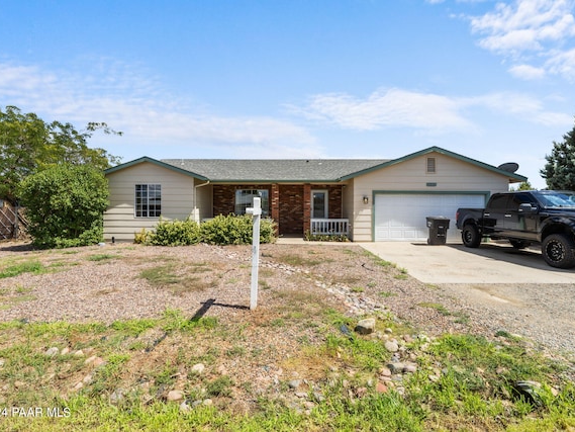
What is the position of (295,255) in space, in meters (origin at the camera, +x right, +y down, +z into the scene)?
(0.26, 1.24, 9.30)

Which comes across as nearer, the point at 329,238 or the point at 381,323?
the point at 381,323

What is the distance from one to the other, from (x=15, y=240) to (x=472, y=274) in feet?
58.7

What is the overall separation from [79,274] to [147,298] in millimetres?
2812

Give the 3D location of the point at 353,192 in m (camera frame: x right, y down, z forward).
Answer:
(2.88, -1.01, 12.87)

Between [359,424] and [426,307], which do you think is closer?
[359,424]

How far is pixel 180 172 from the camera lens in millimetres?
12434

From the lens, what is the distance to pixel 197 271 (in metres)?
6.89

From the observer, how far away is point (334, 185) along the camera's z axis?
15.3 m

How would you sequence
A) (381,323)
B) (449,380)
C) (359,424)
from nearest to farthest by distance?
1. (359,424)
2. (449,380)
3. (381,323)

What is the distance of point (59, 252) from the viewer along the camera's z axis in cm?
995

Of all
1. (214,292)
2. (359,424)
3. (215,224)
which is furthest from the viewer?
(215,224)

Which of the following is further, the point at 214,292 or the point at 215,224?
the point at 215,224

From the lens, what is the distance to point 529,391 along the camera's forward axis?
2.43 metres

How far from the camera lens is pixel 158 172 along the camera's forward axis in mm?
12597

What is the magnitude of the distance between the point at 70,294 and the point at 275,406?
460 centimetres

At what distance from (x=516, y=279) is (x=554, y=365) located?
13.7 ft

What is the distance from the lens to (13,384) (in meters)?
2.76

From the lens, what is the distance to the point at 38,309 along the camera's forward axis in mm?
4536

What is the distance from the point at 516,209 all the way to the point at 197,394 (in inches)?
400

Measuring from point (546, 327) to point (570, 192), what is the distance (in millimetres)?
7541

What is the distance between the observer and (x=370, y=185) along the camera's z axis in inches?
503

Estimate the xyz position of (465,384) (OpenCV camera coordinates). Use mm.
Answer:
(1579, 1497, 2591)
